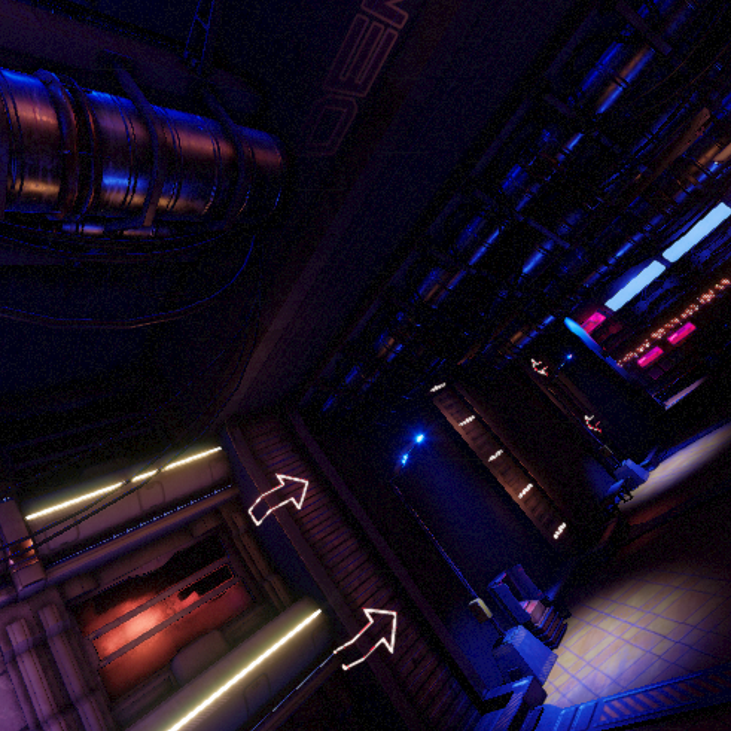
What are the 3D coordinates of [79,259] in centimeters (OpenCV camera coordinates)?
(-401, -147, 646)

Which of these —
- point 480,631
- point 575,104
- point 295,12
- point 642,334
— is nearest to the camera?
point 295,12

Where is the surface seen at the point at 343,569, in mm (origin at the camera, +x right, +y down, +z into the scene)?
(-591, 5073, 11770)

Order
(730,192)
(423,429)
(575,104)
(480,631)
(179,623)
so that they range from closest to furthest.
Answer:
(575,104)
(179,623)
(480,631)
(423,429)
(730,192)

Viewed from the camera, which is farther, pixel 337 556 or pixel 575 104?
pixel 337 556

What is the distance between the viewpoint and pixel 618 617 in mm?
11682

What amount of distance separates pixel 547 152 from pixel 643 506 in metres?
14.3

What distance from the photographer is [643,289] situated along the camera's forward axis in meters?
37.9

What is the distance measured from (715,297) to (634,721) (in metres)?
49.2

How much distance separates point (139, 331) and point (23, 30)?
301 inches

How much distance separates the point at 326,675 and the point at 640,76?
1345cm

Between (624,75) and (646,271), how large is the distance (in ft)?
106

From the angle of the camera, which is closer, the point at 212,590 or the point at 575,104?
the point at 575,104

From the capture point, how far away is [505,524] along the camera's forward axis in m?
16.6

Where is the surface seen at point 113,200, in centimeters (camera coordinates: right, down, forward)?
(-368, -240, 675)

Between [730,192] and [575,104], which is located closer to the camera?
[575,104]

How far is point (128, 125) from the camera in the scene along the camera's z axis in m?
6.50

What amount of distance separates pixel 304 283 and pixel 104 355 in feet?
22.3

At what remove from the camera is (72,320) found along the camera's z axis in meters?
6.00

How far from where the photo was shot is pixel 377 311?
1237 cm

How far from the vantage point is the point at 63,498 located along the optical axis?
9.48 meters

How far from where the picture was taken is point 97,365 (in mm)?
12611

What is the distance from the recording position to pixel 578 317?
39845 millimetres
